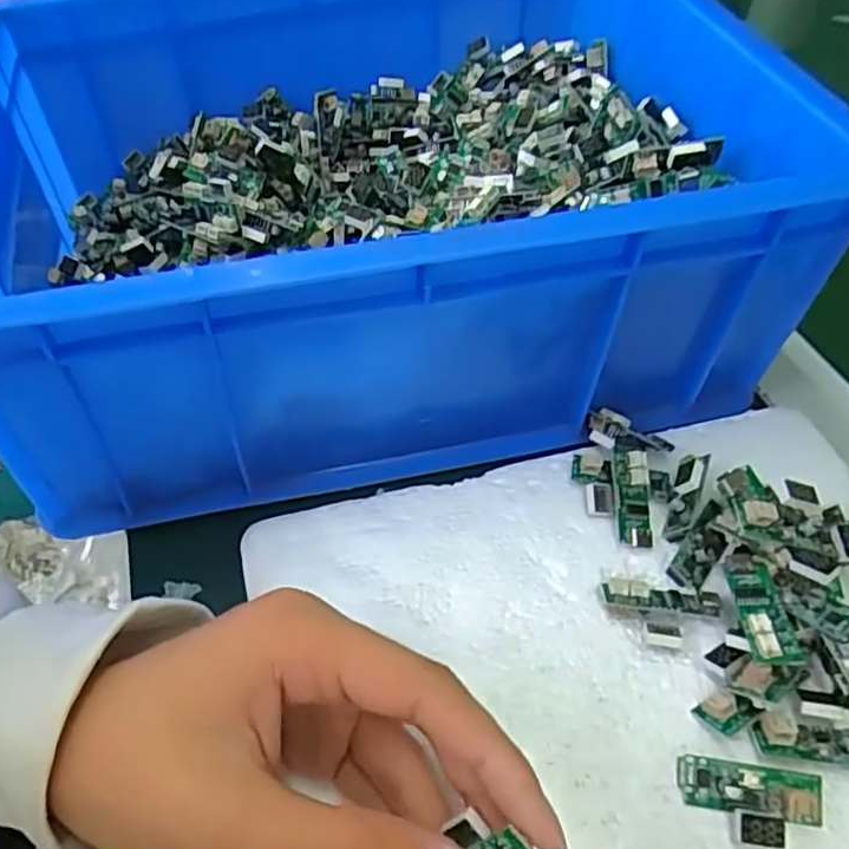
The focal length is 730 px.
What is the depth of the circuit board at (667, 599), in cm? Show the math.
Endpoints: (599, 592), (721, 609)
Real size ≈ 4.5 cm
Size in the image = √((721 − 599)² + (609 − 592)²) = 123 px
Depth = focal length × real size / size in the image = 730 × 4.5 / 123 = 26.7 cm
